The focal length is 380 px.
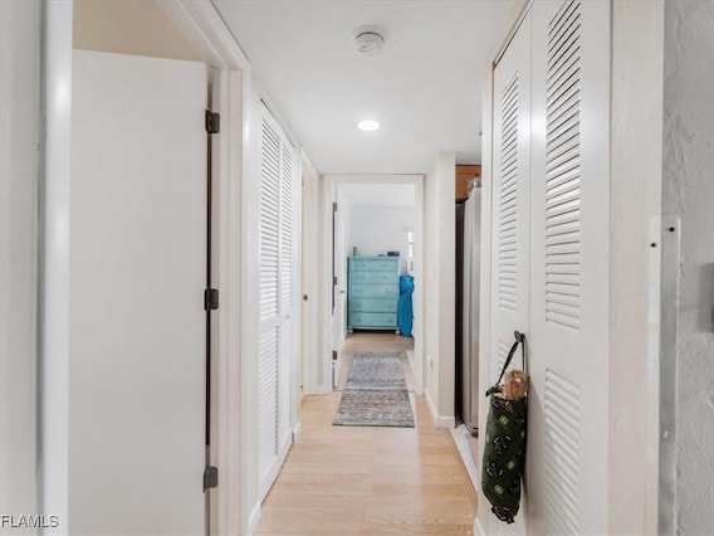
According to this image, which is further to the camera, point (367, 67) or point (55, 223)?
point (367, 67)

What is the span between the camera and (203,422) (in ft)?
5.02

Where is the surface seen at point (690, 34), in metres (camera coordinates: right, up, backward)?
(0.59, 0.41, -0.64)

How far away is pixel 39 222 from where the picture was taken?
2.00 feet

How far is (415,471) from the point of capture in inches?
87.2

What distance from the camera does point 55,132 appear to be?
63 cm

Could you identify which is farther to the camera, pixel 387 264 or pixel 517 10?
pixel 387 264

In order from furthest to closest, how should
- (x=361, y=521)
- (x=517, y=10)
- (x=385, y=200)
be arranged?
(x=385, y=200) > (x=361, y=521) > (x=517, y=10)

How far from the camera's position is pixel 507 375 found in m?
1.20

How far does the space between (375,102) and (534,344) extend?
1513 mm

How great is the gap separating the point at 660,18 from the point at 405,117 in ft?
5.50

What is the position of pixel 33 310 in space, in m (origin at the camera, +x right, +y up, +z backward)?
(-0.50, -0.06, -0.60)

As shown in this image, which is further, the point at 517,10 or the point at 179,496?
the point at 179,496

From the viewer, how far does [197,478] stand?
1.52m

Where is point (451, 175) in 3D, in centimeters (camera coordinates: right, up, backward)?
(73, 71, -284)

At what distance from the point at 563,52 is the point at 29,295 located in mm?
1243

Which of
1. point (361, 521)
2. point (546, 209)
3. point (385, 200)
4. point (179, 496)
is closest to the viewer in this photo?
point (546, 209)

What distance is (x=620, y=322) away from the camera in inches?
28.3

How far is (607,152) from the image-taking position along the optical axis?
755 millimetres

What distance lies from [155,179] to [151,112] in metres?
0.25

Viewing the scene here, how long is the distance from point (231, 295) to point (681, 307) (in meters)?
1.44

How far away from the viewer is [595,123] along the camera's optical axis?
79 cm

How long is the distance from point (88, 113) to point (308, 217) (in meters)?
2.18
